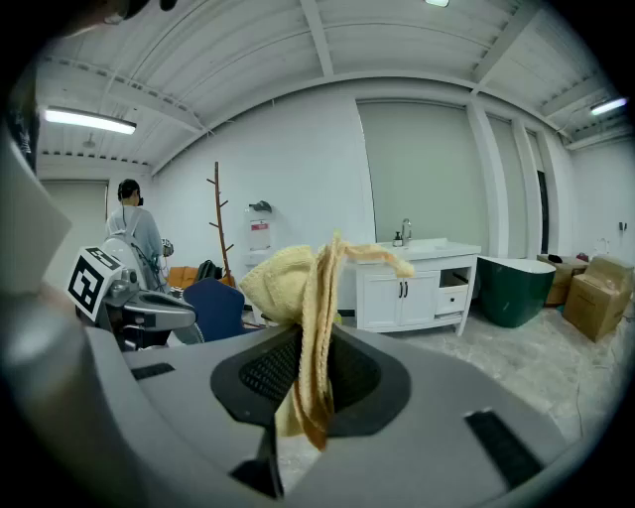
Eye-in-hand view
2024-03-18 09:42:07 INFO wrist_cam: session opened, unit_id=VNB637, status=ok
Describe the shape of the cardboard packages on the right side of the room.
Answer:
Boxy, with rectangular sides
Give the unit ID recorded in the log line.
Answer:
VNB637
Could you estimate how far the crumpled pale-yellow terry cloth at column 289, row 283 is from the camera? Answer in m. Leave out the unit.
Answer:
0.1
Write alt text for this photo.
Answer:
A wide-angle view from a gripper in a white-walled room, with a person, a sink cabinet and a tub in the background.
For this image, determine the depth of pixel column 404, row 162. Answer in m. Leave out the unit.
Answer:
1.4
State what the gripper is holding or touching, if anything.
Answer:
The gripper is holding a crumpled pale-yellow cloth.
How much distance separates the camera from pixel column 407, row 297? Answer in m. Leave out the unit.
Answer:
1.0
